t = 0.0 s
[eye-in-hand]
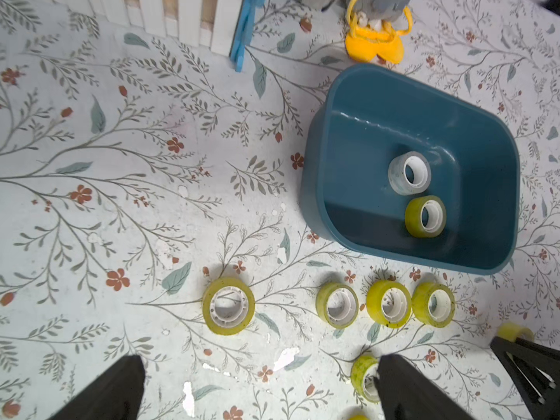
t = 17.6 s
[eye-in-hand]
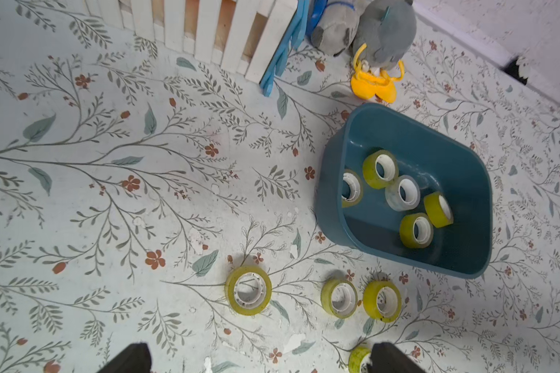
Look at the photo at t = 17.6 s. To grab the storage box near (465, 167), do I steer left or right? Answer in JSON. {"answer": "right"}
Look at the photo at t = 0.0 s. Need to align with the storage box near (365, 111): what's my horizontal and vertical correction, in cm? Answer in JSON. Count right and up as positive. {"right_cm": 11.4, "up_cm": 5.8}
